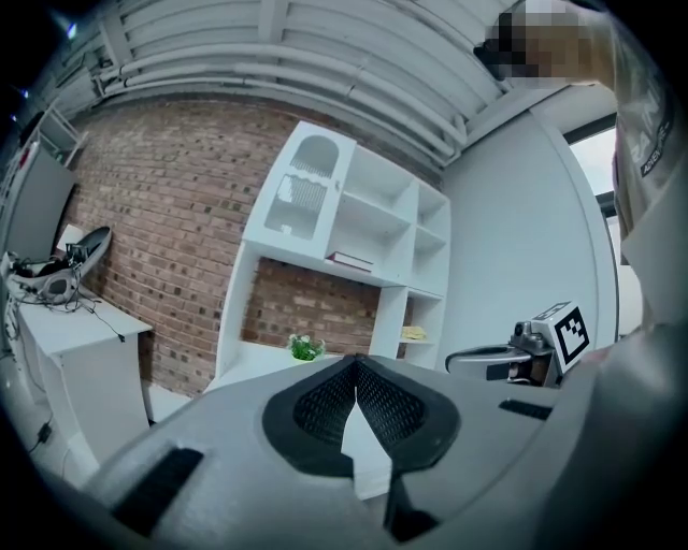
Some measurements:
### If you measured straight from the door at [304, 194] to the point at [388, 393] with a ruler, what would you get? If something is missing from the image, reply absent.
About 65.8 centimeters apart.

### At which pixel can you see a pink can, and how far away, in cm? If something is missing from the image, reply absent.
absent

